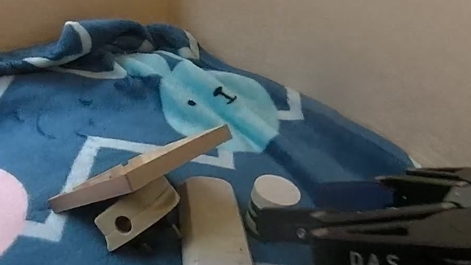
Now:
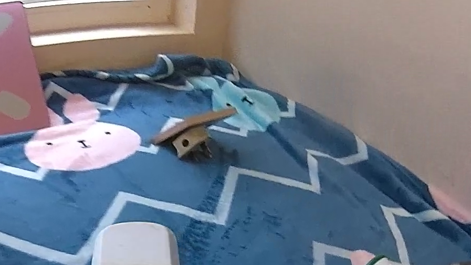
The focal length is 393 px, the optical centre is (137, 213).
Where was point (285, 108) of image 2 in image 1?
[285, 104]
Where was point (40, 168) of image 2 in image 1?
out of view
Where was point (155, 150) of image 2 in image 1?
[58, 230]
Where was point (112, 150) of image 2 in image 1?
out of view
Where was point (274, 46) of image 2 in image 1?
[259, 2]
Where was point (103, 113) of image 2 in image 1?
out of view
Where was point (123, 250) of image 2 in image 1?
out of view
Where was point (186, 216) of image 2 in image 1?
out of view
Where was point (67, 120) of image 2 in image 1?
out of view
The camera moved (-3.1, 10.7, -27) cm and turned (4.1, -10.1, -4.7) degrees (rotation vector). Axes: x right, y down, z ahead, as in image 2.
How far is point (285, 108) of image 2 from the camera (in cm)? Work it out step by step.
Match in image 1: (285, 104)
Lens distortion: too large to triangulate
Depth ~ 61.0 cm
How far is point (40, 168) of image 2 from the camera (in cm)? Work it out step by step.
Match in image 1: out of view, so can't triangulate
Depth ~ 46.2 cm
